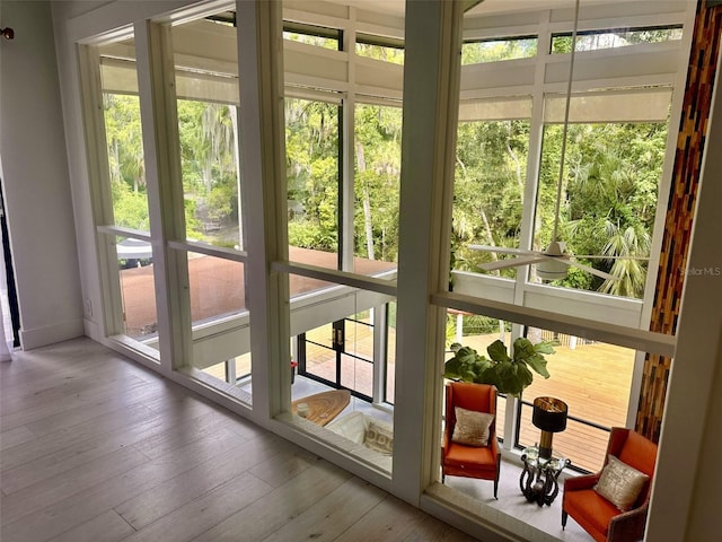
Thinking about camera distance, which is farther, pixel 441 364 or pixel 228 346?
pixel 228 346

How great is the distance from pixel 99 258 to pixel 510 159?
4951 millimetres

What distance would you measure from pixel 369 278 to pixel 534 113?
480cm

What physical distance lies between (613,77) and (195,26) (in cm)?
459

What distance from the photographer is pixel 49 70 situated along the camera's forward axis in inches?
156

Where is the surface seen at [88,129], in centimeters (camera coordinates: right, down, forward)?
(-223, -116, 393)

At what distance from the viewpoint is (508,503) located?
5297 millimetres

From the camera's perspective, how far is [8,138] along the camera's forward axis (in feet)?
12.5

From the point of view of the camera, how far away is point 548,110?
19.7 ft

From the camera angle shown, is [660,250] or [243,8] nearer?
[243,8]

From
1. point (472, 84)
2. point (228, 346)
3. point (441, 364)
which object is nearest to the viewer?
point (441, 364)

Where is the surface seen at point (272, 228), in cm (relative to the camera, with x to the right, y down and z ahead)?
(-50, -24, 273)

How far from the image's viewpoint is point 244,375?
11.4 ft

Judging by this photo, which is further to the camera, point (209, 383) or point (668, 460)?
point (209, 383)

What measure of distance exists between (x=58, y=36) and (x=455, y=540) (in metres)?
4.60

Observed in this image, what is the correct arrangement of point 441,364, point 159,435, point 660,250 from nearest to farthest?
point 441,364 → point 159,435 → point 660,250

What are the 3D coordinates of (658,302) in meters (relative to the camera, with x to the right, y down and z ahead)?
(3.39, 0.35, 5.47)

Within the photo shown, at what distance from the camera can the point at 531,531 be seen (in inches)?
81.7

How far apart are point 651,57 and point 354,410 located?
5.85 m

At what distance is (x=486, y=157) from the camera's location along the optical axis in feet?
20.7

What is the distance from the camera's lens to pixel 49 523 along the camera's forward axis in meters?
2.17

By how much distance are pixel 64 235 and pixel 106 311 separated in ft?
2.54

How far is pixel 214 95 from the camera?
3809 millimetres
